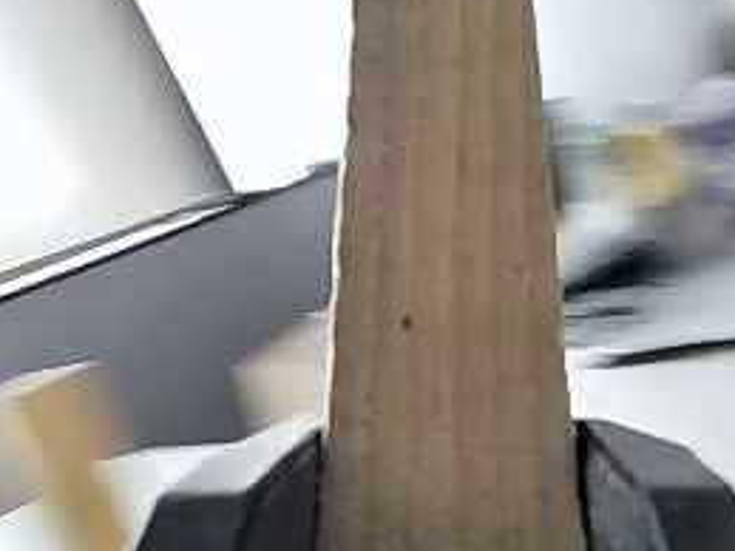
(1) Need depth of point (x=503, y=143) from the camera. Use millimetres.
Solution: 116 millimeters.
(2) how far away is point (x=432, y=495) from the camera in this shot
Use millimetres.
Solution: 90 millimeters.
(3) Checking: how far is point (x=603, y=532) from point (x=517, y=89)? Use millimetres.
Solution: 65 millimeters.
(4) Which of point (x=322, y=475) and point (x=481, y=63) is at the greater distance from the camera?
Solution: Point (x=481, y=63).
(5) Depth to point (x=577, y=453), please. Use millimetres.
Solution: 90 millimeters.
